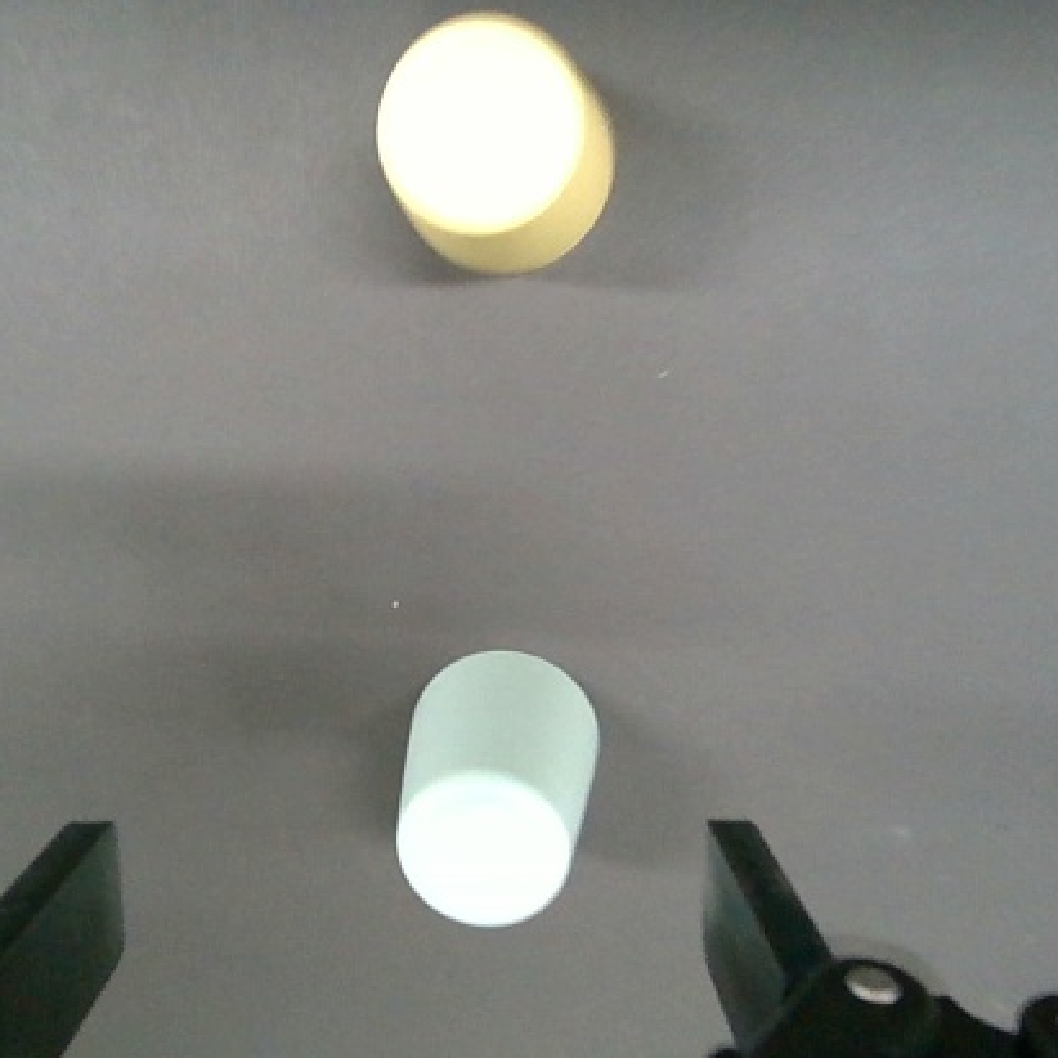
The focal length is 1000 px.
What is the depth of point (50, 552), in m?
0.413
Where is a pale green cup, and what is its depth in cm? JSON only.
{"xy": [495, 794], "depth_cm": 31.2}
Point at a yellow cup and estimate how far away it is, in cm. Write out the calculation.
Location: (492, 145)
Edge pixels: (401, 213), (583, 77)
Size in pixels = √((583 - 401)² + (213 - 77)²) = 227 px
Physical size ≈ 6.2 cm
Distance from the camera = focal length · physical size / size in pixels = 1000 · 6.2 / 227 = 27.3 cm
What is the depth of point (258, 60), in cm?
35.9
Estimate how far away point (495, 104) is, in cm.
26.9
